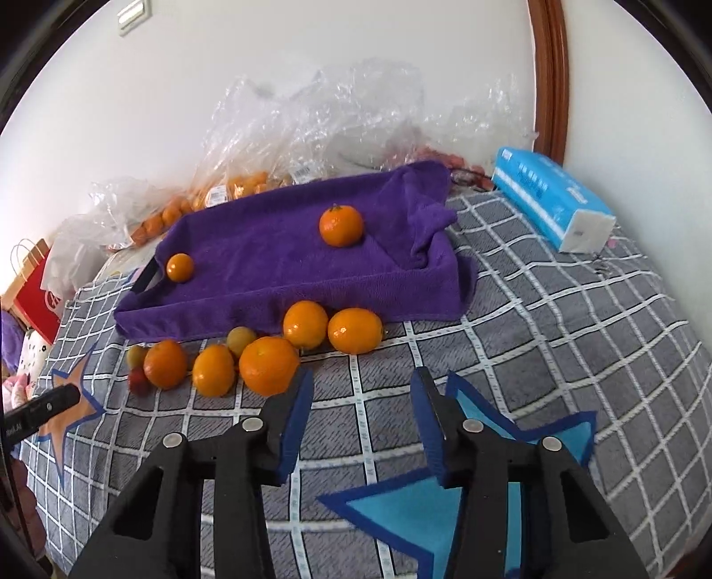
**Is the purple towel-covered tray at x=267, y=250 less than 370 millimeters out from the lens? Answer yes or no.**
yes

**Measure how far the spot at pixel x=512, y=200 and the large mandarin at x=341, y=225 are from each other. I need it in millimetres.**
213 millimeters

**Locate a checked bedspread and estimate the distance from the camera (millimetres).**
x=556, y=312, 173 millimeters

**Need to know the nearer one: the spot at pixel x=265, y=203 or the spot at pixel x=584, y=364.**
the spot at pixel x=584, y=364

